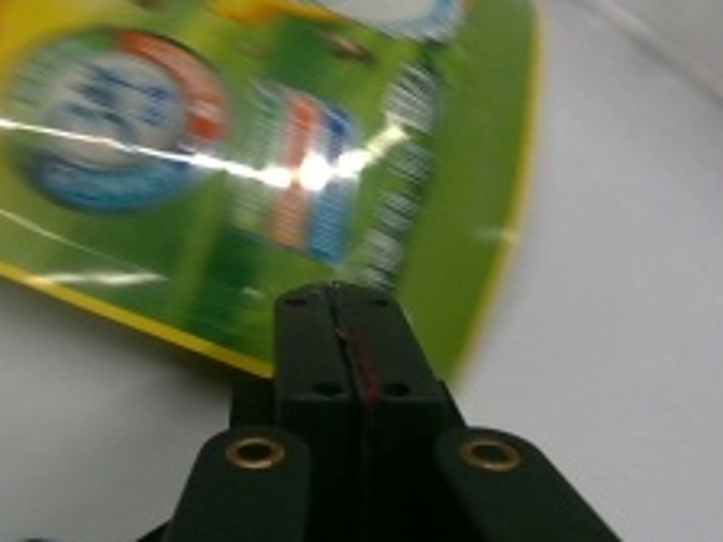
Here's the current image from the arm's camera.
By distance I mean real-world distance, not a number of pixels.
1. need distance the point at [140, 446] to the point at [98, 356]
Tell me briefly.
Just about 1.9 cm.
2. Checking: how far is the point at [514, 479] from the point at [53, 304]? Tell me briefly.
I get 9.3 cm.
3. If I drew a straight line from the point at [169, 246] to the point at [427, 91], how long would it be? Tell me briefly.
That's roughly 6.4 cm.
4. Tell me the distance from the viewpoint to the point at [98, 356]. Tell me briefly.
12.1 cm from the camera.
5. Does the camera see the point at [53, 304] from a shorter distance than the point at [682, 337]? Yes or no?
yes
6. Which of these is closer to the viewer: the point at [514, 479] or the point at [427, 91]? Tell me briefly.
The point at [514, 479] is nearer the lens.
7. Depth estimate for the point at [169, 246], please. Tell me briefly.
11.9 cm or so.
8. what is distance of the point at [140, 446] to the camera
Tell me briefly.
Around 11.4 cm.
